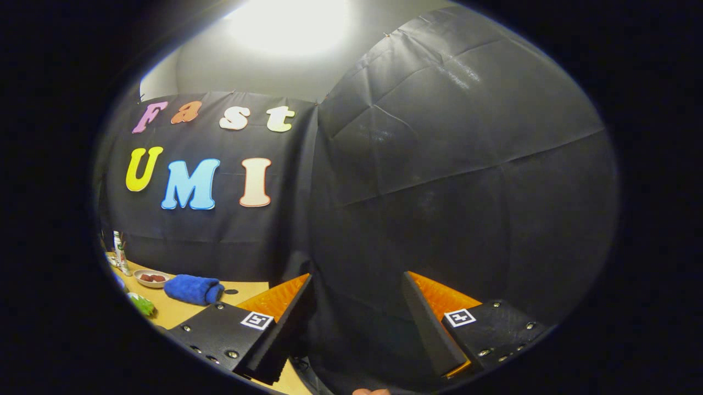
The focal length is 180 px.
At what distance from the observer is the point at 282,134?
0.652 m

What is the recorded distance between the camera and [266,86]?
52.8 centimetres

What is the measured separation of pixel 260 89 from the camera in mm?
533
